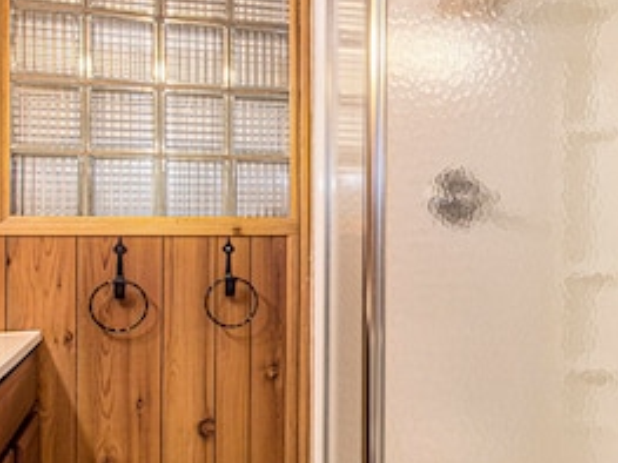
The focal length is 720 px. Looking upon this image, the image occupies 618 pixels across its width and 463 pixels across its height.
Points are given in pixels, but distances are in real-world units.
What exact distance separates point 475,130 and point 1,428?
1298 mm

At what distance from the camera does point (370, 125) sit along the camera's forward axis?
175 centimetres

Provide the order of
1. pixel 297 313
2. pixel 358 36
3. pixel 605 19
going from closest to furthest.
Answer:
pixel 605 19, pixel 358 36, pixel 297 313

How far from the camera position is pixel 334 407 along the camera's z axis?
7.09 ft

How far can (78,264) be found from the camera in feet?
7.25

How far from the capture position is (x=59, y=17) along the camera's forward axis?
2.18 metres

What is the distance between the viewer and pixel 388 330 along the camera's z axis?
1.79 metres

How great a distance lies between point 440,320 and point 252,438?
85 cm

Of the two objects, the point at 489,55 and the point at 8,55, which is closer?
the point at 489,55

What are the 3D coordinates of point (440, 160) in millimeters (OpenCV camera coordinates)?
(328, -174, 1727)

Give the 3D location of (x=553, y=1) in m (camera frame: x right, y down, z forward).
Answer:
(0.59, -0.55, 1.64)

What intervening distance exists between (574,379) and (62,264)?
1.47m

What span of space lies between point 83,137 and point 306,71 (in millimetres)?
699

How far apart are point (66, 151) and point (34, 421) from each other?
2.54 feet

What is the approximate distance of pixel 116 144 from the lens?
2.23 meters

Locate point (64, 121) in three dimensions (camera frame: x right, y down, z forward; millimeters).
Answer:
(-706, -329, 2202)

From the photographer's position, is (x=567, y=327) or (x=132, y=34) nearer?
(x=567, y=327)

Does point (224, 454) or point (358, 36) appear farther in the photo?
point (224, 454)

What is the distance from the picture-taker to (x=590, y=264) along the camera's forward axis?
166 cm

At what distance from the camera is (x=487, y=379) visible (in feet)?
5.83

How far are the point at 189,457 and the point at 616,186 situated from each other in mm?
1511

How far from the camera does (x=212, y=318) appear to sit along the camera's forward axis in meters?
2.29

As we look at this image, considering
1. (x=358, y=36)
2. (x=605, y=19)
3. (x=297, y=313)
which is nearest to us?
(x=605, y=19)
